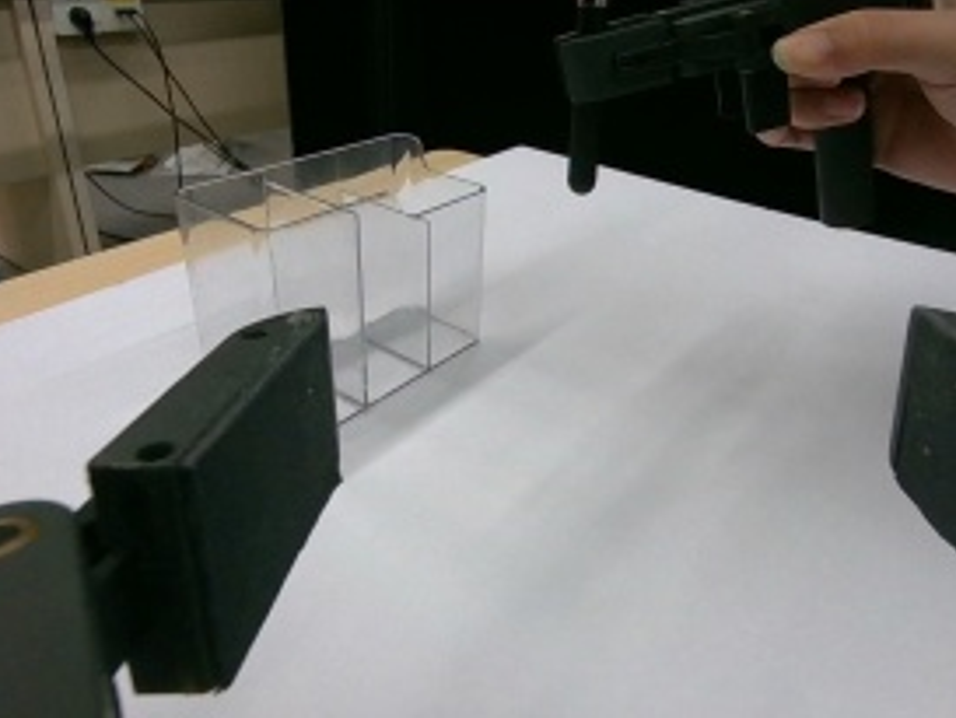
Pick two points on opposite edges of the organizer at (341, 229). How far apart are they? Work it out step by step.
True size ≈ 13.0 cm
Edge pixels: (199, 319), (481, 248)
Size in the image = √((481 - 199)² + (319 - 248)²) = 291 px
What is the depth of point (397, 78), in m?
1.475
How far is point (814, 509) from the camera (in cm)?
31.0
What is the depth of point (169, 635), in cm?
7.0
